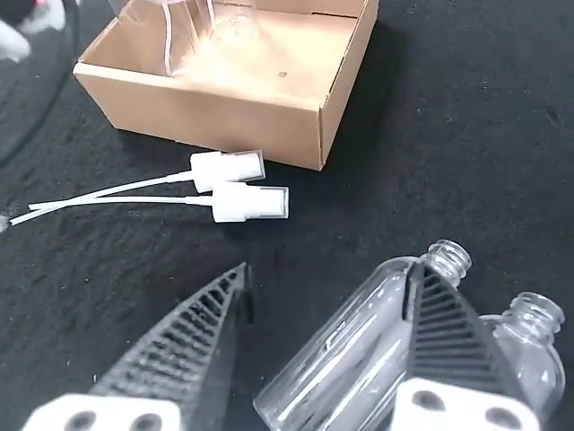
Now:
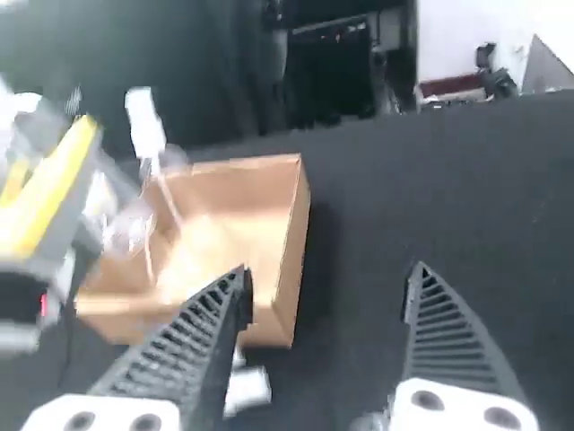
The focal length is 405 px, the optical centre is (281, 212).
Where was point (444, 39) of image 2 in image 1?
out of view
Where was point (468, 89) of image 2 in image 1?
out of view
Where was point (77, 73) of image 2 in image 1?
out of view
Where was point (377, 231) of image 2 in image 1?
[450, 67]
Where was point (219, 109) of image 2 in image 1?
out of view
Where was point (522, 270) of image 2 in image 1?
out of view
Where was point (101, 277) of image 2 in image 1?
[109, 38]
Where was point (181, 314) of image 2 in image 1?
on the gripper
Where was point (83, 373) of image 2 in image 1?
[79, 146]
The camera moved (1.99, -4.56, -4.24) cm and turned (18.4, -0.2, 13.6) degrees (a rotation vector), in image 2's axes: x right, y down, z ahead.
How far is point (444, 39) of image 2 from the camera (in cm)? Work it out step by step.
In image 1: out of view, so can't triangulate
Estimated depth: about 138.2 cm
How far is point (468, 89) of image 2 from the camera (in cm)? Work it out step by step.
In image 1: out of view, so can't triangulate
Estimated depth: about 147.4 cm
